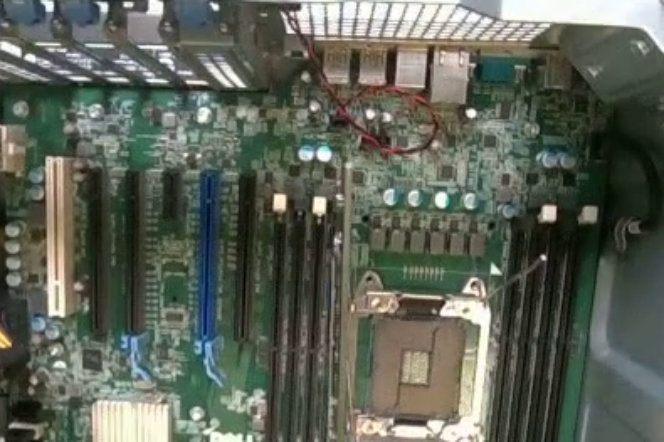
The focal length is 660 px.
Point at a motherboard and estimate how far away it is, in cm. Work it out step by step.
Position in the image: (274, 303)
Endpoints: (31, 319), (589, 309)
Size in the image = √((589 - 31)² + (319 - 309)²) = 558 px
True size ≈ 30.5 cm
Distance = focal length × true size / size in the image = 660 × 30.5 / 558 = 36.1 cm
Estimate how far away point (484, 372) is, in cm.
36.4
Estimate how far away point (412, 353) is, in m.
0.363
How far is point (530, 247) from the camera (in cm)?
34.6
